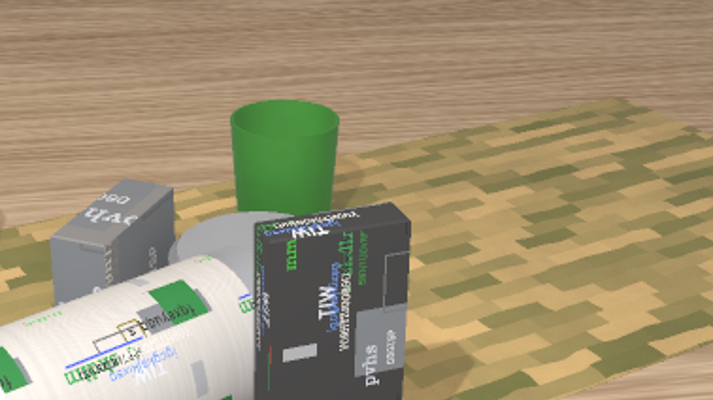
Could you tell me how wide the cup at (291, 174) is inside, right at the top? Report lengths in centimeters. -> 5.6 cm
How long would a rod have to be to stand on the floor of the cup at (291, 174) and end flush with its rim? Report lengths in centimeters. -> 6.0 cm
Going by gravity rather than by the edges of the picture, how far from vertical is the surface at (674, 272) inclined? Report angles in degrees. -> 90°
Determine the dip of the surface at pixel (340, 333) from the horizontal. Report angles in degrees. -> 90°
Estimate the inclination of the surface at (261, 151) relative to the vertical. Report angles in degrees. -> 4°
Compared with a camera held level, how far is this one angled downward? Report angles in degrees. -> 25°
